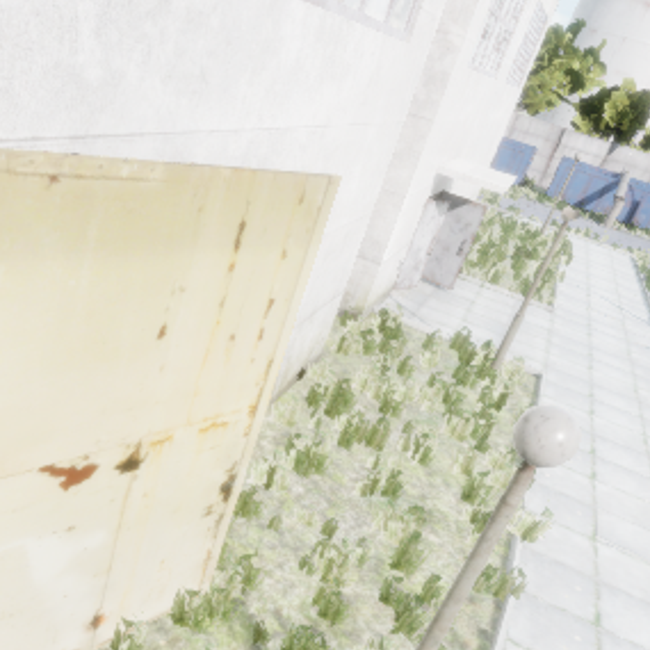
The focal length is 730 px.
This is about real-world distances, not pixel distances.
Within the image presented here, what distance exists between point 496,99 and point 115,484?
1991cm

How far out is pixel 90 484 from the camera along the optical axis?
4.48 m

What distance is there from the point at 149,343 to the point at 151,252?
1.95 ft

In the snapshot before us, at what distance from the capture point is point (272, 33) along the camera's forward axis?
5.93 metres

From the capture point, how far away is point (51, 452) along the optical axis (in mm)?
4089

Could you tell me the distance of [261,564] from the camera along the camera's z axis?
7.26m

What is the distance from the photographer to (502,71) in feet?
69.5

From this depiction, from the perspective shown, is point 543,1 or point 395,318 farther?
point 543,1

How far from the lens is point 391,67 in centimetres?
977

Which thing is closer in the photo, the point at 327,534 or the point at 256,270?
the point at 256,270

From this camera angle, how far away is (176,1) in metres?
4.46

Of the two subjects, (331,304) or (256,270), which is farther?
(331,304)

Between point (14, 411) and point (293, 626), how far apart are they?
3456 millimetres

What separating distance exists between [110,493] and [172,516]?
0.83 m

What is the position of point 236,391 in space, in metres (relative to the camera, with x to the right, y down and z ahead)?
(-0.67, 0.51, 5.34)

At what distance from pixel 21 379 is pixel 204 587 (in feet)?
11.1

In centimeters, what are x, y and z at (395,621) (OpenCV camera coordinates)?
(70, 299, 708)

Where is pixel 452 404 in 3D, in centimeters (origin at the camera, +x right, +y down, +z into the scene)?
(200, 138, 1214)

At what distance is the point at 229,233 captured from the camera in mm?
4549

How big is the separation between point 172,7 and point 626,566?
864 cm

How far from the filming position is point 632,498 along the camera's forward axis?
1173 centimetres

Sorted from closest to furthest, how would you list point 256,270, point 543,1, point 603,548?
point 256,270 < point 603,548 < point 543,1

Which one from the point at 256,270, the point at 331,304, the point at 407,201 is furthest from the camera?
the point at 407,201
